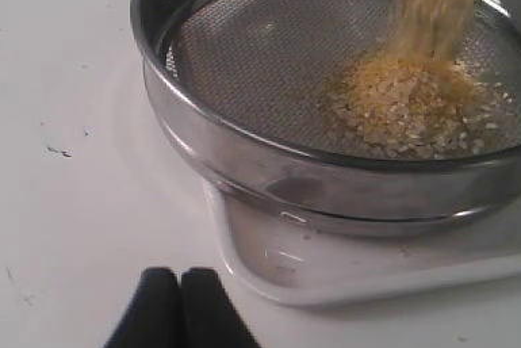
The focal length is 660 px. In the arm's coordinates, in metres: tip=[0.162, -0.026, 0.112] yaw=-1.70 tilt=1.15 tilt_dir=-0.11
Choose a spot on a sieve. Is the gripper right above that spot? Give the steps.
Sieve: at (279, 161)
Where the gripper would land: below the picture
Offset right in the picture: about 0.037 m
Offset up in the picture: about 0.108 m
Picture right, in the arm's axes = (cos(yaw), sin(yaw)) = (cos(-1.70), sin(-1.70)) = (-0.129, -0.992)
Picture up, in the arm's axes = (-sin(yaw), cos(yaw)) = (0.992, -0.129)
Move = offset right * picture right + offset up * picture up = 0.037 * (-0.129, -0.992) + 0.108 * (0.992, -0.129) = (0.102, -0.051) m
Goal = tip + move = (0.162, -0.026) + (0.102, -0.051) = (0.264, -0.077) m
Length of the move = sqrt(0.102^2 + (-0.051)^2) = 0.114 m
Lined up (within 0.02 m)? 0.114 >= 0.02, so no
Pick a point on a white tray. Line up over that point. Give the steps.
White tray: at (414, 263)
Where the gripper would land: below the picture
Offset right in the picture: about 0.093 m
Offset up in the picture: about 0.093 m
Picture right, in the arm's axes = (cos(yaw), sin(yaw)) = (cos(-1.70), sin(-1.70)) = (-0.129, -0.992)
Picture up, in the arm's axes = (-sin(yaw), cos(yaw)) = (0.992, -0.129)
Move = offset right * picture right + offset up * picture up = 0.093 * (-0.129, -0.992) + 0.093 * (0.992, -0.129) = (0.080, -0.104) m
Goal = tip + move = (0.162, -0.026) + (0.080, -0.104) = (0.242, -0.130) m
Length of the move = sqrt(0.080^2 + (-0.104)^2) = 0.131 m
Lined up before the move (within 0.02 m)? 0.131 >= 0.02, so no
